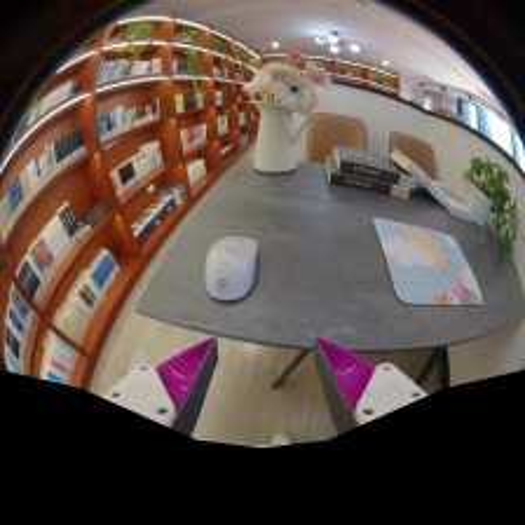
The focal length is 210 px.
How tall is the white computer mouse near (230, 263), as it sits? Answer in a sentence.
I'd say 4.2 cm.
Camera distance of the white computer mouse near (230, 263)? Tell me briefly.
24.6 cm or so.
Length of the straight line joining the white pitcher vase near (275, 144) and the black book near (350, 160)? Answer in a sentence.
My estimate is 20.2 cm.
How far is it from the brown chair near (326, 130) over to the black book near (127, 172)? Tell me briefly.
roughly 141.6 cm
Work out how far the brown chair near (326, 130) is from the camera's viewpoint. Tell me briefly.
About 109.8 cm.
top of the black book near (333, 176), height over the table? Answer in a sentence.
Its top is 3.3 cm up.
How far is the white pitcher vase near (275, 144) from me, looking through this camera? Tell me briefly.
Around 48.2 cm.
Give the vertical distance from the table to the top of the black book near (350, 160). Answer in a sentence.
Its top is 6.8 cm up.
